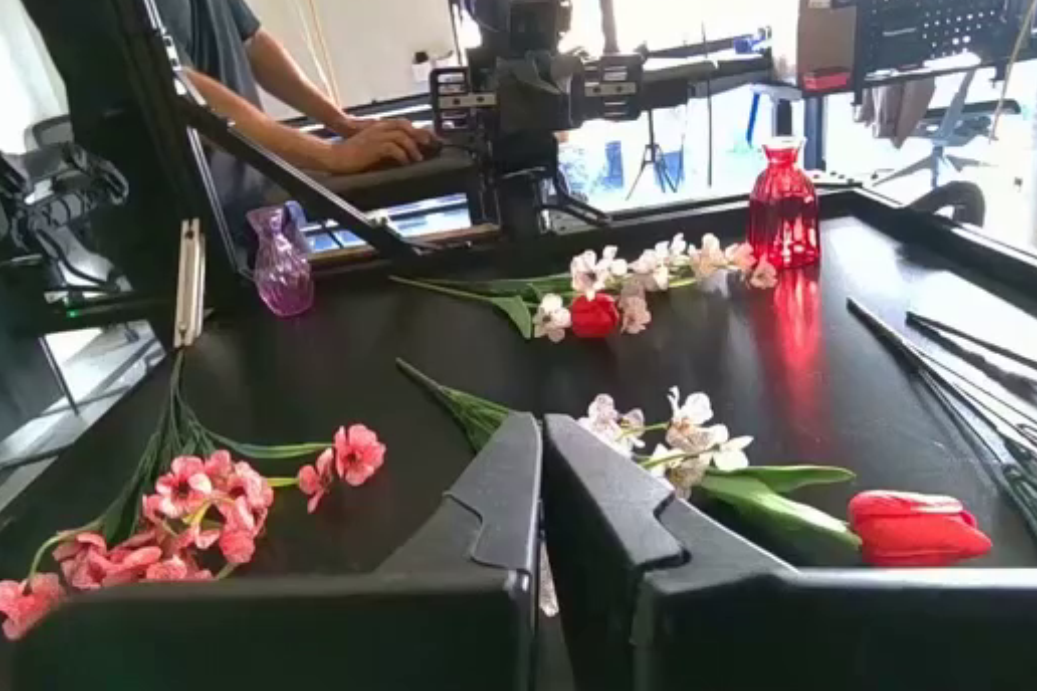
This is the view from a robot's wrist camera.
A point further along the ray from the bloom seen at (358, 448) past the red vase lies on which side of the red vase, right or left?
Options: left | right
right

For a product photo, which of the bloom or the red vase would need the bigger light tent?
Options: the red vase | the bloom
the red vase

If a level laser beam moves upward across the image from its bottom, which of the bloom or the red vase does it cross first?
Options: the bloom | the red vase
the bloom

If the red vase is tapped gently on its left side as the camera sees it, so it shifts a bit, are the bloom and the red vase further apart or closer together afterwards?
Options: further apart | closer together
further apart

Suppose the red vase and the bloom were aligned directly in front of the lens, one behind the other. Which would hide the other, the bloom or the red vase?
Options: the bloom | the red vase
the bloom

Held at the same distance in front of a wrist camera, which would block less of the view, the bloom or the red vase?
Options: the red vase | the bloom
the bloom

